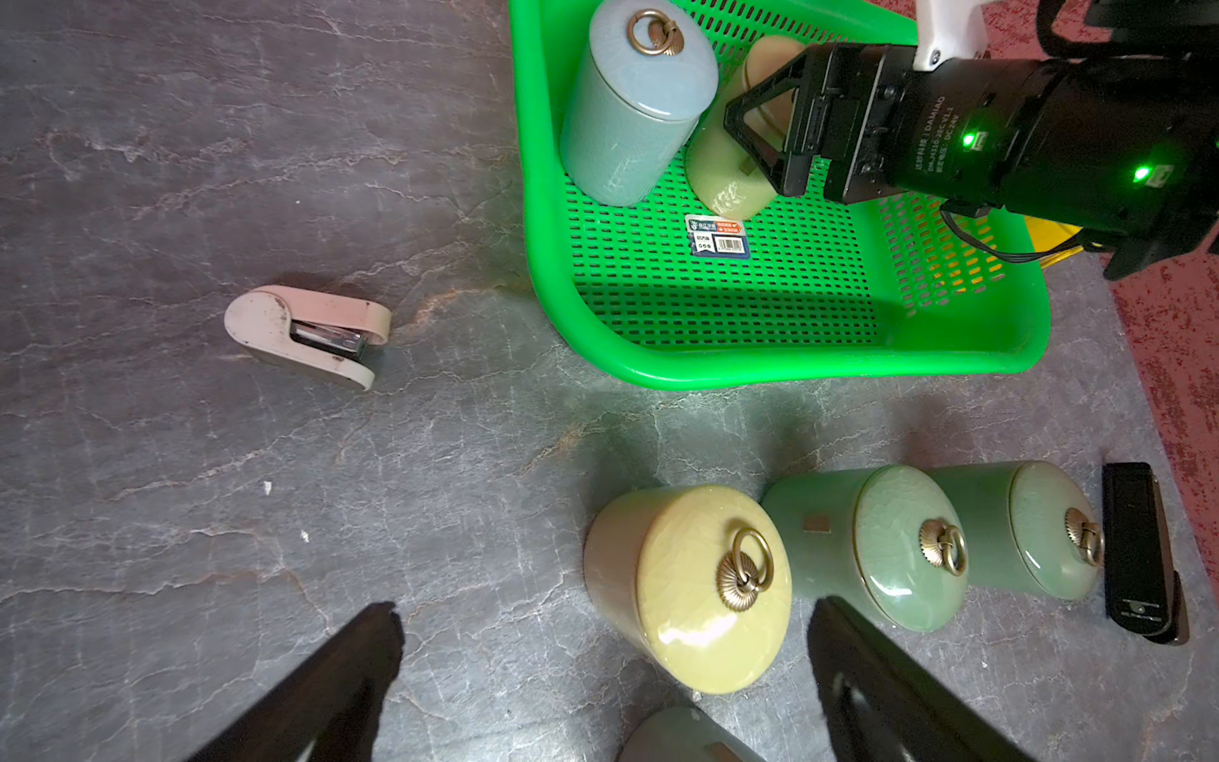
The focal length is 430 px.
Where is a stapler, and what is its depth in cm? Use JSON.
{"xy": [306, 329], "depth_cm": 21.5}
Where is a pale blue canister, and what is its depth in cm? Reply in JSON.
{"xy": [649, 77], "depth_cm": 23.2}
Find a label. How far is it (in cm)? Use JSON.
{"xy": [717, 236], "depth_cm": 34.2}
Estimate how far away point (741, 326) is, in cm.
33.0
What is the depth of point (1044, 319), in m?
0.30
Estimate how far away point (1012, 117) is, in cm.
18.2
